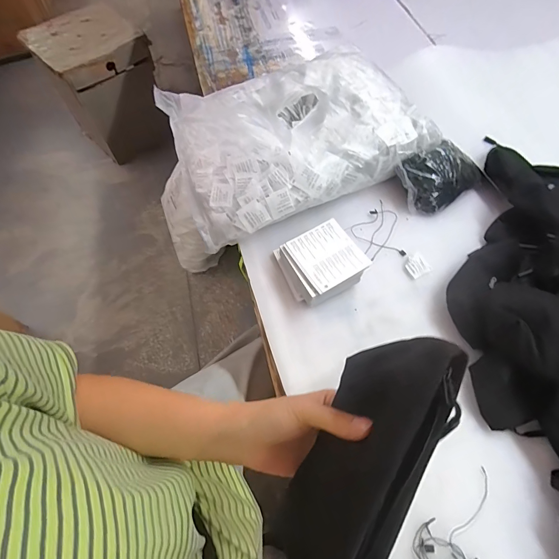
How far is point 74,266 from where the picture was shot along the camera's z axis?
1.480 m

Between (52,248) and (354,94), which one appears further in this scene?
(52,248)

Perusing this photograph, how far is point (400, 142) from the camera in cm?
57.8

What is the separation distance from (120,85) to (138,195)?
481 mm

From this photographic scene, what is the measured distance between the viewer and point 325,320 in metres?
0.515

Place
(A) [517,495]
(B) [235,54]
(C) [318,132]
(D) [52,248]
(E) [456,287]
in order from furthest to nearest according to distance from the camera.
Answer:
1. (D) [52,248]
2. (B) [235,54]
3. (C) [318,132]
4. (E) [456,287]
5. (A) [517,495]

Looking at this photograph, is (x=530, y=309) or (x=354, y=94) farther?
(x=354, y=94)

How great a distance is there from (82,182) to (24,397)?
191.5cm

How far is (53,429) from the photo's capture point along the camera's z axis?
25.1 cm

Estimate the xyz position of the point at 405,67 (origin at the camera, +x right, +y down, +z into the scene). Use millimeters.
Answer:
(298, -501, 806)

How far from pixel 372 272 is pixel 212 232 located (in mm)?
275

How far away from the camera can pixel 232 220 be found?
558mm

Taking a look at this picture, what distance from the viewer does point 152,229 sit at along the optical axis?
159.6 cm

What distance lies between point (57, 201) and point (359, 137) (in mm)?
1857

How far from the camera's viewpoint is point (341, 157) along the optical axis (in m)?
0.570

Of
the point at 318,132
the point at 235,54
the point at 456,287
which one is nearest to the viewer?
the point at 456,287

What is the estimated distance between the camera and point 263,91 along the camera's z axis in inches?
25.79

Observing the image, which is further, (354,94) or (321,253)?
(354,94)

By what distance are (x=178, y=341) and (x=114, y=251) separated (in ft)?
1.892

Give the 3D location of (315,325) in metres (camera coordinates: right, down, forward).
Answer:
(0.055, 0.069, 0.513)

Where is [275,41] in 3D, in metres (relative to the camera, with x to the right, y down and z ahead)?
(-0.012, -0.621, 0.890)

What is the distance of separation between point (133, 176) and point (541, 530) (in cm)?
189.6

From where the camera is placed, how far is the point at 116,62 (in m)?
1.443
